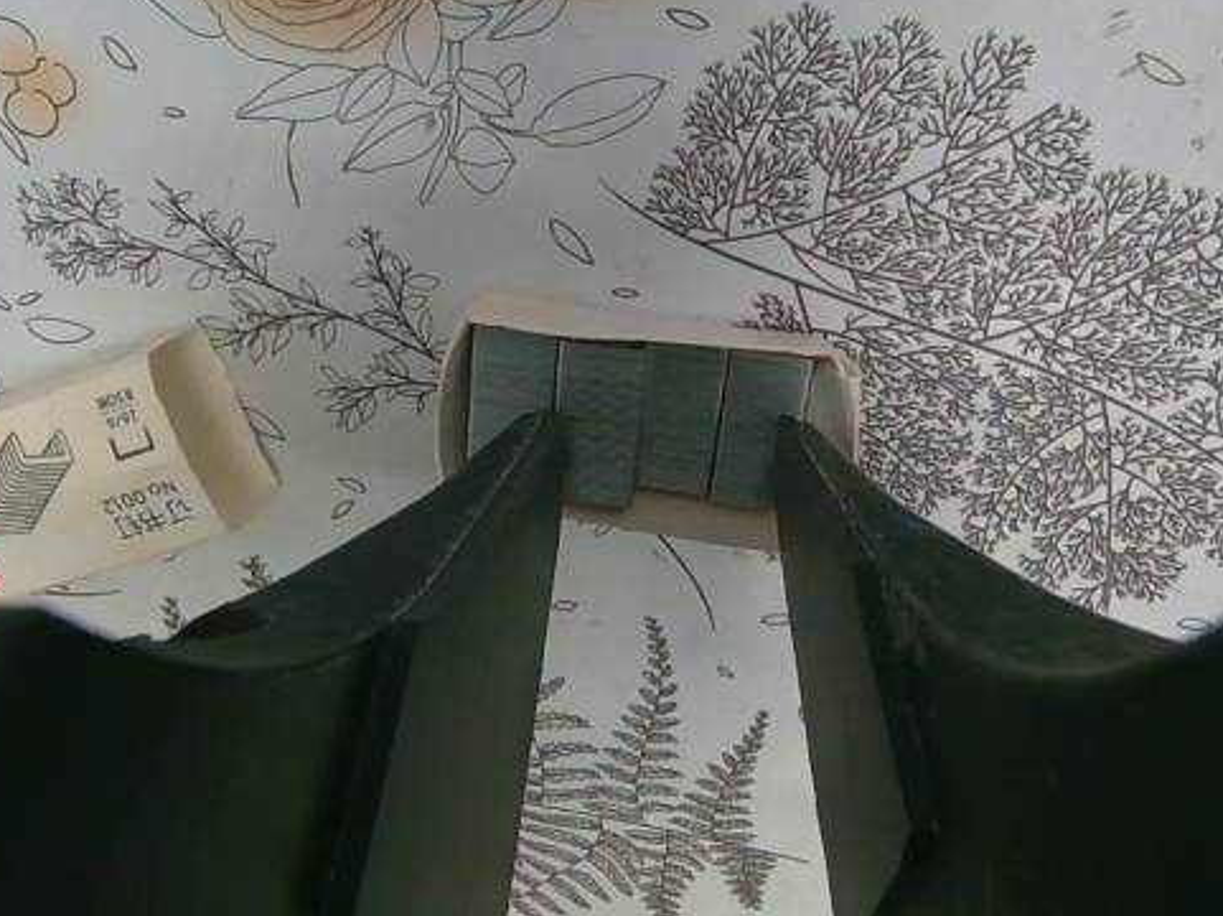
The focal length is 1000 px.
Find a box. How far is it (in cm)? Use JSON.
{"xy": [133, 461], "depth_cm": 14.8}
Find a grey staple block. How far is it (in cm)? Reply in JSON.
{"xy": [766, 385], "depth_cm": 15.3}
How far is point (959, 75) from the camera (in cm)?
14.0
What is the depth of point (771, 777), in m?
0.186
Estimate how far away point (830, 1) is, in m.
0.138
